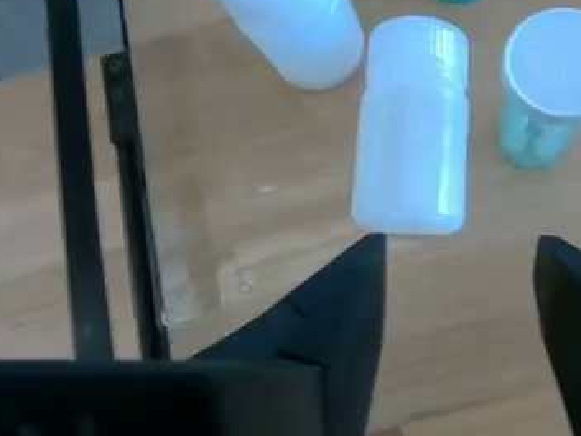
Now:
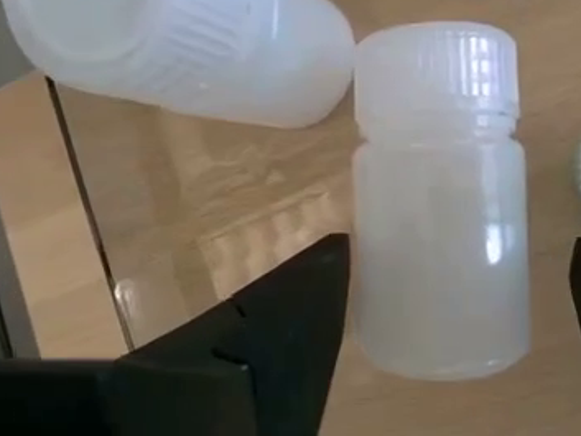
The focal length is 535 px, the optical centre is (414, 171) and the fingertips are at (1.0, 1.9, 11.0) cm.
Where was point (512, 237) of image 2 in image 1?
[458, 148]
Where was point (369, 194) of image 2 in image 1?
[368, 117]
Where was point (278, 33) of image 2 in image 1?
[332, 14]
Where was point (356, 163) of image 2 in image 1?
[362, 102]
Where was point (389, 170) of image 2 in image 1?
[385, 98]
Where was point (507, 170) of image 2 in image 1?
[459, 107]
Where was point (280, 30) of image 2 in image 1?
[333, 12]
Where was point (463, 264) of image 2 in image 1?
[429, 153]
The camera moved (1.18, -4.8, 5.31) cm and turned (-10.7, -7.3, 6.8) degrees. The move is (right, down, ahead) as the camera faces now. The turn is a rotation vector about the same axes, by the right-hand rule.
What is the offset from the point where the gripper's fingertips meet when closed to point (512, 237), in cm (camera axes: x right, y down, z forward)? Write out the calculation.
Same point in image 1: (458, 148)
Lens distortion: small
With the camera's turn undone = (458, 148) rotated by (10.7, 7.3, -6.8) degrees = (521, 35)
Disparity in y = 35 - 237 = -202 px
Pixels from centre = 35 - 171 = -136 px
Depth = (focal length * move down - pixels from centre * move ahead) / disparity = (535 * (-4.8) - (-136) * 5.31) / (-202) = (-2568 - (-722.16)) / (-202) = -1845.84 / (-202) = 9.1 cm
Right of the camera = (x - centre x) * depth / focal length = (512 - 414) * 9.1 / 535 = 1.7 cm
Down from the camera = (y - centre y) * depth / focal length = (237 - 171) * 9.1 / 535 = 1.1 cm
Offset = (right, down, depth) - fingertips = (1.7, 1.1, 9.1) - (1.0, 1.9, 11.0) = (0.7, -0.8, -1.9) cm
Between the fingers? maybe
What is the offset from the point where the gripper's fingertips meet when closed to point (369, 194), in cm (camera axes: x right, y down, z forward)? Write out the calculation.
Same point in image 1: (368, 117)
Lens distortion: small
With the camera's turn undone = (368, 117) rotated by (10.7, 7.3, -6.8) degrees = (424, 15)
Disparity in y = 15 - 194 = -179 px
Pixels from centre = 15 - 171 = -156 px
Depth = (focal length * move down - pixels from centre * move ahead) / disparity = (535 * (-4.8) - (-156) * 5.31) / (-179) = (-2568 - (-828.36)) / (-179) = -1739.64 / (-179) = 9.7 cm
Right of the camera = (x - centre x) * depth / focal length = (369 - 414) * 9.7 / 535 = -0.8 cm
Down from the camera = (y - centre y) * depth / focal length = (194 - 171) * 9.7 / 535 = 0.4 cm
Offset = (right, down, depth) - fingertips = (-0.8, 0.4, 9.7) - (1.0, 1.9, 11.0) = (-1.8, -1.5, -1.3) cm
Between the fingers? no
